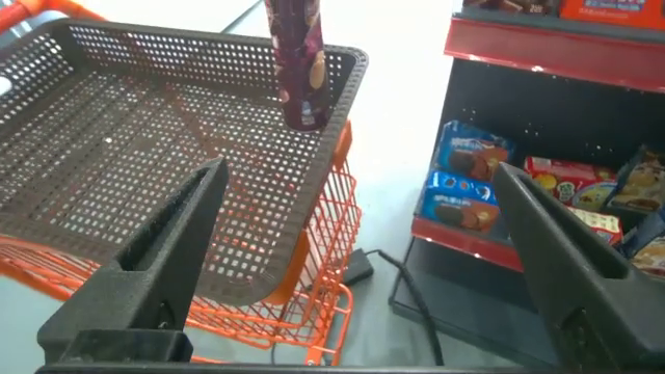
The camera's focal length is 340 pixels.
(1) Compare the depth of the spot at pixel column 90, row 131 and the spot at pixel column 479, row 133; which is closer to the camera? Reply in plain English.
Solution: The spot at pixel column 90, row 131, by the look of it.
(2) Compare the depth of the spot at pixel column 533, row 250 and the spot at pixel column 543, row 176; which is closer to the camera? Reply in plain English.
Solution: The spot at pixel column 533, row 250, by the look of it.
(3) Compare the depth of the spot at pixel column 328, row 54 and the spot at pixel column 83, row 26; which is closer to the camera? Reply in plain English.
Solution: The spot at pixel column 328, row 54, by the look of it.
(4) How distant is the spot at pixel column 328, row 54 from the spot at pixel column 479, row 133, in cm? Reply in plain English.
Solution: The distance is about 38.9 centimetres.
(5) how far away is the spot at pixel column 533, row 250 from the spot at pixel column 529, row 224
Measure in cm. Reply in plain English.
Solution: Roughly 0.8 centimetres in a straight line.
(6) Estimate the distance from the camera to the spot at pixel column 529, row 224. Measure in cm. Reply in plain English.
Solution: About 10.5 centimetres from the camera.
(7) What is the true 3D distance from the spot at pixel column 83, row 26 to the spot at pixel column 543, row 176, in cm? Reply in plain English.
Solution: approx 80.8 centimetres
